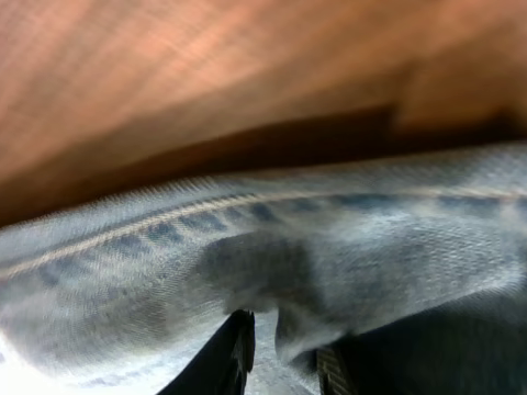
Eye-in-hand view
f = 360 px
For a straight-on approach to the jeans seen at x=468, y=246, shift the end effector 0.031m to the right and 0.039m up.
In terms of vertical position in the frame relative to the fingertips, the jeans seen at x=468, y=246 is further up.
